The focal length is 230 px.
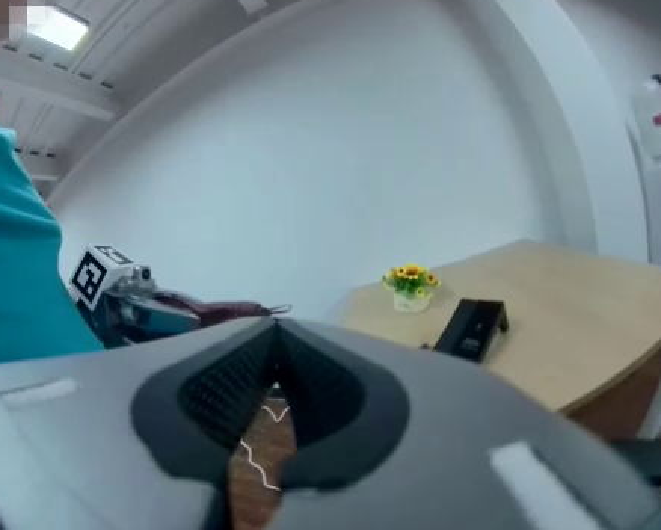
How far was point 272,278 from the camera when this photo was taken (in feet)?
4.563

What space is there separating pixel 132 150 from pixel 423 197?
7.612 feet

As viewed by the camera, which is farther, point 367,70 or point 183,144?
point 183,144

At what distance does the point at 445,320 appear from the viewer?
0.711m

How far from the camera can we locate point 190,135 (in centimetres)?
124.5

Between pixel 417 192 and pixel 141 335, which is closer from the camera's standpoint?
pixel 141 335

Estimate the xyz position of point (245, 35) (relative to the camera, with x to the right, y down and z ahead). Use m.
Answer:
(-0.507, -1.569, 0.997)

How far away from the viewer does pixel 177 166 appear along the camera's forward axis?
1314mm

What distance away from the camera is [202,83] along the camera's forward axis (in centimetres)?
114.3

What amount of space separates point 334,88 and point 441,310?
1.223 meters

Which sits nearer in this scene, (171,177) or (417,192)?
(417,192)

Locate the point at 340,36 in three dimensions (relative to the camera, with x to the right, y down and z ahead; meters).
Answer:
(0.145, -1.345, 0.977)

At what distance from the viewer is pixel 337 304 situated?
4.473 ft

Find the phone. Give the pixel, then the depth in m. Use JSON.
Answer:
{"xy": [474, 326], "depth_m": 0.516}

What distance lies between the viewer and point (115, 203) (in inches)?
58.79

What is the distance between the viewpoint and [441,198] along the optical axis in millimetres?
1145

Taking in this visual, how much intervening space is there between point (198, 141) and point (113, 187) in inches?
46.30

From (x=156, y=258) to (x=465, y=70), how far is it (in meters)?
2.518
